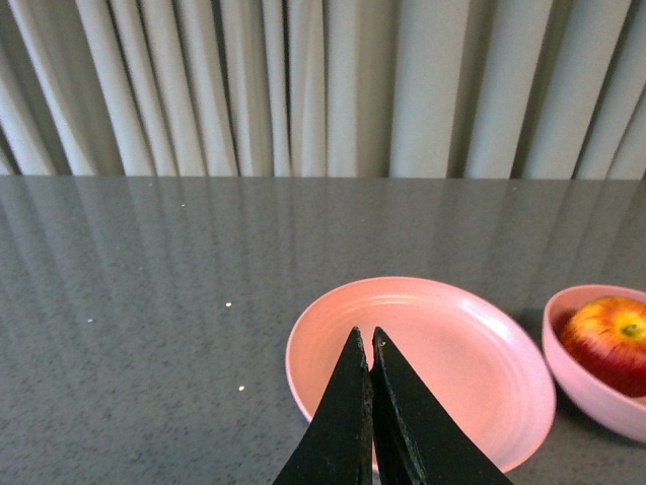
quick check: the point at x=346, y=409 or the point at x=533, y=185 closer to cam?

The point at x=346, y=409.

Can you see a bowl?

Yes.

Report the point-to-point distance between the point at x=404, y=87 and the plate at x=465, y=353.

0.426 m.

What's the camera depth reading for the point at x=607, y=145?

0.642 m.

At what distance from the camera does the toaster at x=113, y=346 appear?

Not in frame.

